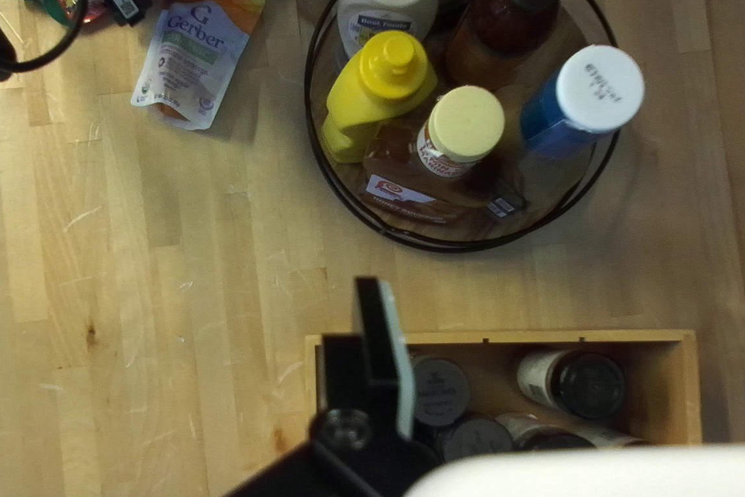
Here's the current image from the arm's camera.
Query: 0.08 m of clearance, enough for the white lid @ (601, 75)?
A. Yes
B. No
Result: A. Yes
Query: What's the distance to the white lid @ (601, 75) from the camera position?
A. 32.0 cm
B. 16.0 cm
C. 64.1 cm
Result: A. 32.0 cm
